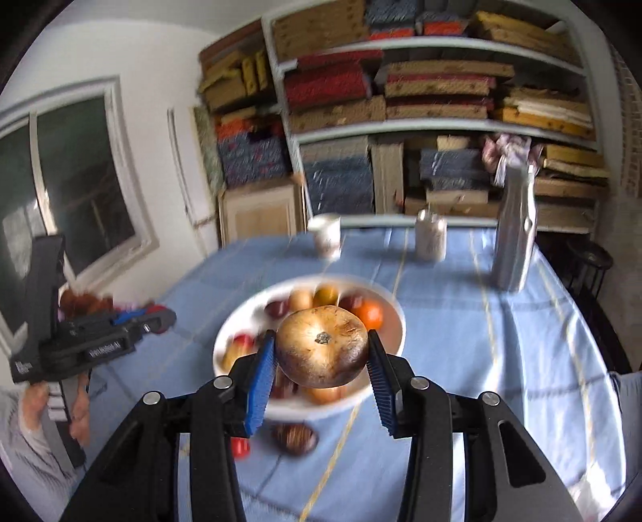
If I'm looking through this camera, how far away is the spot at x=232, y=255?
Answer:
Approximately 67.2 cm
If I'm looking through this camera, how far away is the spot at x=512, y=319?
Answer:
Approximately 28.1 cm
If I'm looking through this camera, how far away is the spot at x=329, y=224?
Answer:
Approximately 52.0 cm
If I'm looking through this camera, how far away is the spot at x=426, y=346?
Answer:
Approximately 29.4 cm
